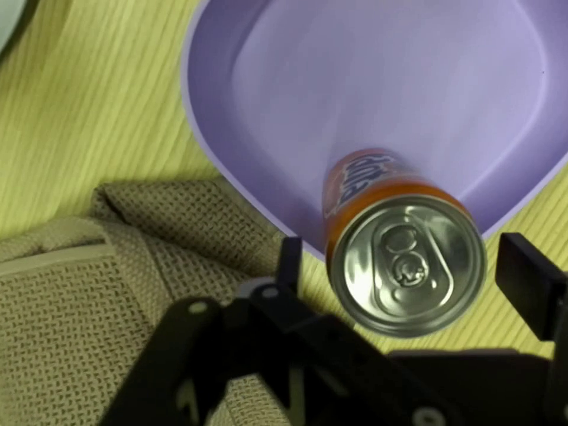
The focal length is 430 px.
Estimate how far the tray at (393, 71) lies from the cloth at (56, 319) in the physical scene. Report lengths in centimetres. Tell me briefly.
Close to 24cm.

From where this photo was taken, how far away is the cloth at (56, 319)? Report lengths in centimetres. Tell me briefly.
Somewhere near 26cm.

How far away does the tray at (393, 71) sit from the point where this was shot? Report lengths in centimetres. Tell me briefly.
The camera is 23cm from the tray at (393, 71).

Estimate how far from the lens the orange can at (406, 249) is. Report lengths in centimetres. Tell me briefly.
It's roughly 15cm from the lens.

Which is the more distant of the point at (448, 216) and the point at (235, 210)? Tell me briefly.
The point at (235, 210) is farther.

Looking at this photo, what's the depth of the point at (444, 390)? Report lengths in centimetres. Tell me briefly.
Looks like 8cm.

